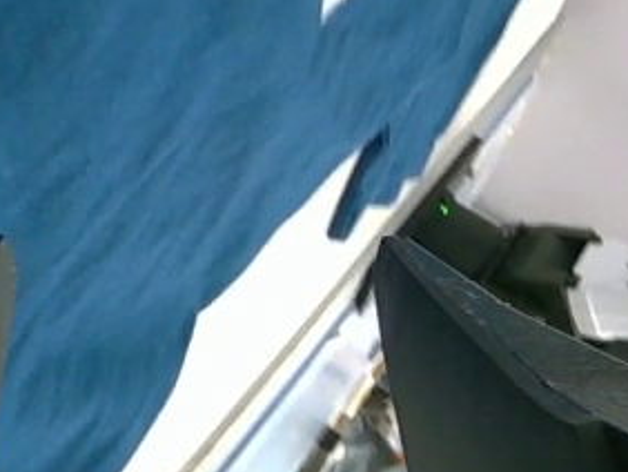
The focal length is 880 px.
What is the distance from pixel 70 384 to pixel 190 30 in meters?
0.112

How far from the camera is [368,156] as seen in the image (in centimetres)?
44.8

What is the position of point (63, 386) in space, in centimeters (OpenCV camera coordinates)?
(-7.1, 4.2, 24.5)

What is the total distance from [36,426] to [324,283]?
315 mm

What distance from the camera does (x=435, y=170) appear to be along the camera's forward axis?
699mm

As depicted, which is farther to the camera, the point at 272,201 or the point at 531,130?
the point at 531,130

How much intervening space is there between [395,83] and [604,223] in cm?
74.3

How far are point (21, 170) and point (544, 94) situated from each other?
0.896 m

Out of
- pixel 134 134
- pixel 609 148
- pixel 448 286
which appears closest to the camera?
pixel 448 286

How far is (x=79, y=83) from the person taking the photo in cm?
16.6

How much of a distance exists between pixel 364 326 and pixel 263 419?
0.207m

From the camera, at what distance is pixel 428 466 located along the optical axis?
0.399 ft

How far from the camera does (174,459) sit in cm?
46.6

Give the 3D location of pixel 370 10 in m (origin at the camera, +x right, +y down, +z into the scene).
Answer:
(0.019, -0.078, 0.301)

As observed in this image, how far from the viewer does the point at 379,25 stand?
321 millimetres

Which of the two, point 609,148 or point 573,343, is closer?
point 573,343

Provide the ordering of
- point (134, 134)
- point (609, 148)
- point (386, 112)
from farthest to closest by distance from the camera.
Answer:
point (609, 148) > point (386, 112) > point (134, 134)

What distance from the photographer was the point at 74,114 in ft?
0.560

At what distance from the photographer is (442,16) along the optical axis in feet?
1.288

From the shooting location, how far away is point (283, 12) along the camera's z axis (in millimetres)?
235

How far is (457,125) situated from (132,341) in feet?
1.444

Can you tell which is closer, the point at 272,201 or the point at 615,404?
the point at 615,404

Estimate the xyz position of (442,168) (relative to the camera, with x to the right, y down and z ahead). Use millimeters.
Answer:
(102, -57, 729)
